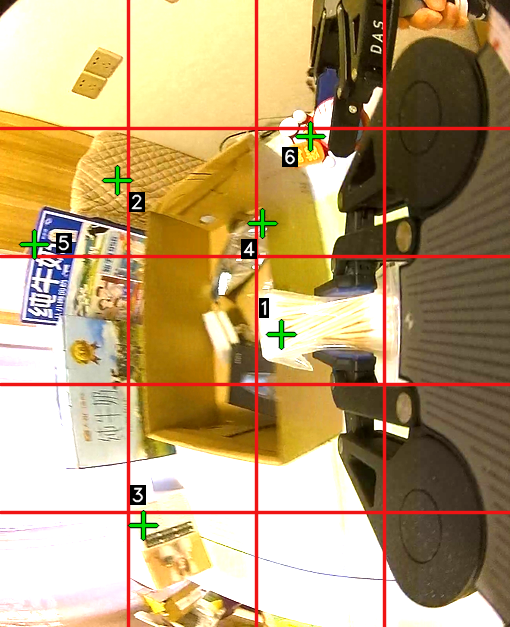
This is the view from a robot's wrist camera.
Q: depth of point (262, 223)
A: 13.8 inches
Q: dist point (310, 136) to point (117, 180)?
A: 27.7 inches
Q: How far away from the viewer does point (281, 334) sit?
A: 5.9 inches
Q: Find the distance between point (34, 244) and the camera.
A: 16.7 inches
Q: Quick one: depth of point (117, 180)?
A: 27.1 inches
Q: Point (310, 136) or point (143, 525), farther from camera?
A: Point (143, 525)
